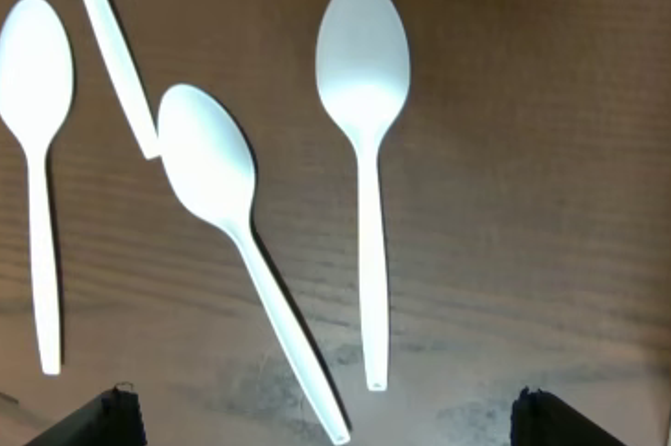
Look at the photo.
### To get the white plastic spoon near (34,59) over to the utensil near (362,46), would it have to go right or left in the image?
Right

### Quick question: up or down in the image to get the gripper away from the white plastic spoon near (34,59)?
Down

